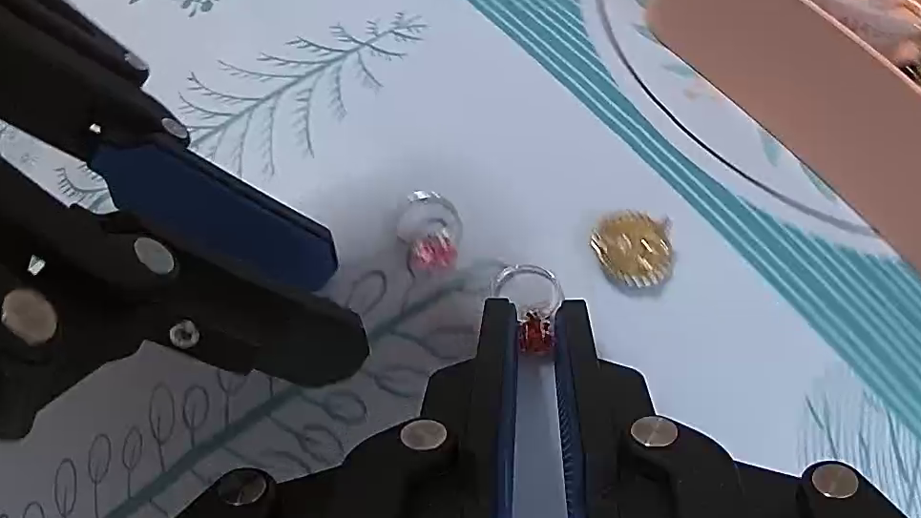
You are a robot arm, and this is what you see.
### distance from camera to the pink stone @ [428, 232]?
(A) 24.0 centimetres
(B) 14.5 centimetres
(B) 14.5 centimetres

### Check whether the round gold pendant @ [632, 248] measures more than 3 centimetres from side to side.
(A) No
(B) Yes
(A) No

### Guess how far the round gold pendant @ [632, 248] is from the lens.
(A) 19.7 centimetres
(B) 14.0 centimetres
(B) 14.0 centimetres

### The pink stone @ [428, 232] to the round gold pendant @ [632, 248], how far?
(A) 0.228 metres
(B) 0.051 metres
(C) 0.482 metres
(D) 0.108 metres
(B) 0.051 metres

